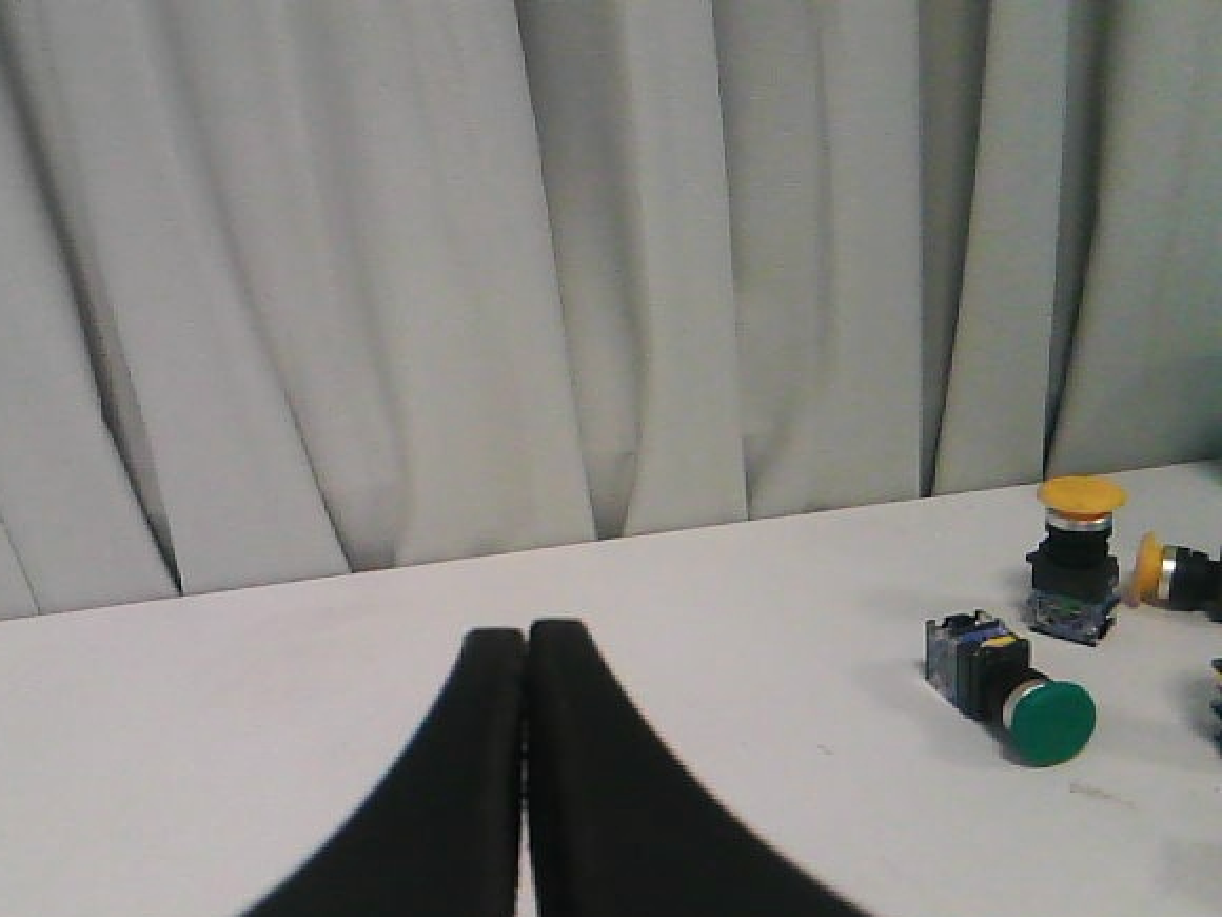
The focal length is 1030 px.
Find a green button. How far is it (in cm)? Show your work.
Position in the image: (1056, 715)
Edges: (1020, 753), (1084, 689)
Size in the image = √((1084 − 1020)² + (753 − 689)²) = 91 px
True size ≈ 3.8 cm
Distance = focal length × true size / size in the image = 1030 × 3.8 / 91 = 43.0 cm
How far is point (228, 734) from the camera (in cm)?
53.9
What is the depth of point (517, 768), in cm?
9.5
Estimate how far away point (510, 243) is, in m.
0.602
